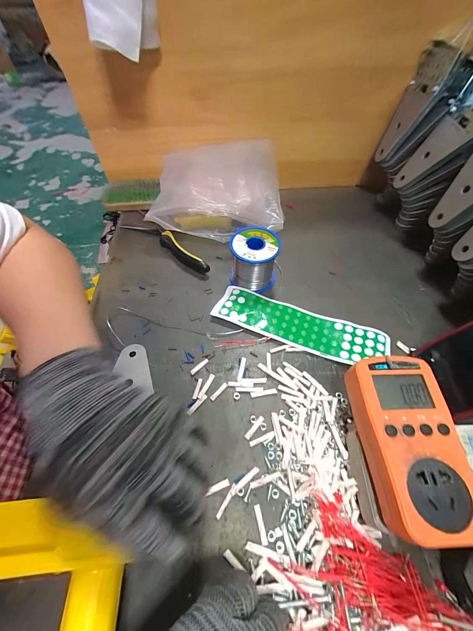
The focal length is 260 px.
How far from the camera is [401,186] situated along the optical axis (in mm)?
404

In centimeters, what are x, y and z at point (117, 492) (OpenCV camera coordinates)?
(-6.5, 9.7, 14.3)

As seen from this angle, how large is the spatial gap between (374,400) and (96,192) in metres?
2.36

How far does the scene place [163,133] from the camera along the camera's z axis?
43.6 cm

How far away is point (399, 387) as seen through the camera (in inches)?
8.65

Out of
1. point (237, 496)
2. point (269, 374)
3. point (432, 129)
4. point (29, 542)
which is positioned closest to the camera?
point (29, 542)

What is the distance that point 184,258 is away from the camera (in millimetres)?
396

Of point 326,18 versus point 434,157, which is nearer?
point 434,157

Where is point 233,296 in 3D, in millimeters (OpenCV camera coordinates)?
(-4, -26, 359)

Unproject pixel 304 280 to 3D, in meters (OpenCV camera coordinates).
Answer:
(0.100, -0.051, 0.386)

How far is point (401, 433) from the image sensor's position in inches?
7.83

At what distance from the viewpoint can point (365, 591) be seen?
0.636 ft

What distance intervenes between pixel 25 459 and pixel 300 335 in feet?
1.10

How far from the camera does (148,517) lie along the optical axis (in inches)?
5.88

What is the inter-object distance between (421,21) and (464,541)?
641 mm

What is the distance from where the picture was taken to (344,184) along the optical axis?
1.724 ft

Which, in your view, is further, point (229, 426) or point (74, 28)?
point (74, 28)

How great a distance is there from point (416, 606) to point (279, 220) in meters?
0.43

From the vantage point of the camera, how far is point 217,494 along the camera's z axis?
0.24 metres

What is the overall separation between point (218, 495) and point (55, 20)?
21.81 inches

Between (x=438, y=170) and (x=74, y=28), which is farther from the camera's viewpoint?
(x=438, y=170)

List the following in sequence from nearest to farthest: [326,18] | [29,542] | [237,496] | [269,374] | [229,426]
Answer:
1. [29,542]
2. [237,496]
3. [229,426]
4. [269,374]
5. [326,18]

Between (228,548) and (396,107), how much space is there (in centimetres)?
63.4
